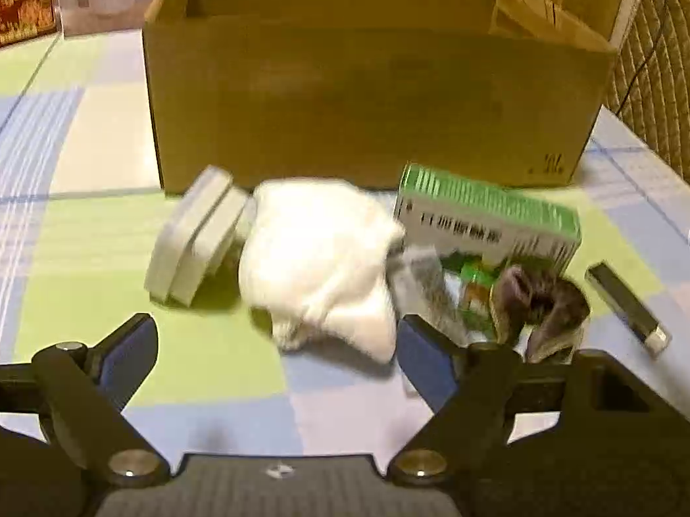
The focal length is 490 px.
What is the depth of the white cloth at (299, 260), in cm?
25.2
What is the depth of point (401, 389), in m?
0.235
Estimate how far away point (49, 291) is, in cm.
27.4
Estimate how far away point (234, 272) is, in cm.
29.4
